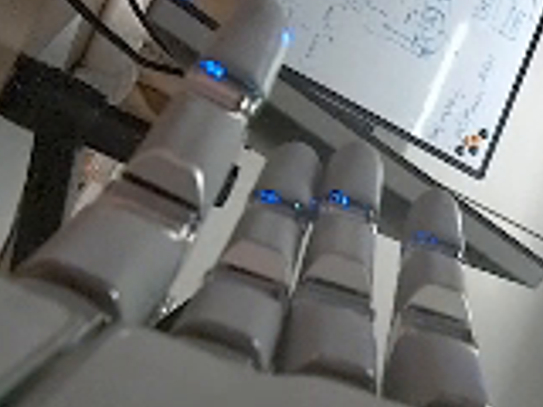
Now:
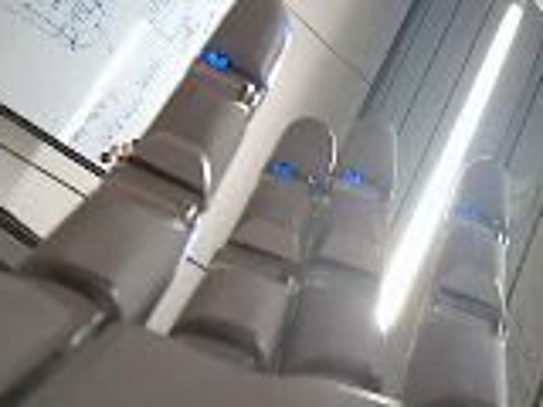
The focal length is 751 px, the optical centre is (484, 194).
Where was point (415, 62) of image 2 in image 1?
out of view
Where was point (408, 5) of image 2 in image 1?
out of view
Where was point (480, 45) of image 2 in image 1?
out of view
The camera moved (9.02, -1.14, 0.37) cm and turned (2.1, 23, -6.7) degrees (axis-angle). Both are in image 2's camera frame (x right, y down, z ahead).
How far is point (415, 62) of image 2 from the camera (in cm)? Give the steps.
Same point in image 1: out of view, so can't triangulate
Depth ≈ 258.8 cm
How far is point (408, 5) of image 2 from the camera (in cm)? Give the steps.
Same point in image 1: out of view, so can't triangulate
Depth ≈ 273.7 cm
